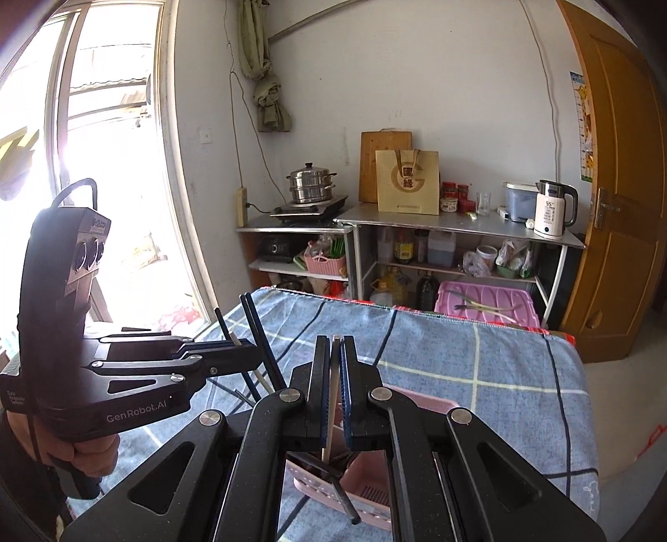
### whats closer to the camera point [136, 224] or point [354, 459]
point [354, 459]

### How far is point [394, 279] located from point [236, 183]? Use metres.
1.11

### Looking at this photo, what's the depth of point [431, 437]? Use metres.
0.06

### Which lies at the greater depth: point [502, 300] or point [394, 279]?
point [394, 279]

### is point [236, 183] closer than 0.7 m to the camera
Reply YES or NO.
NO

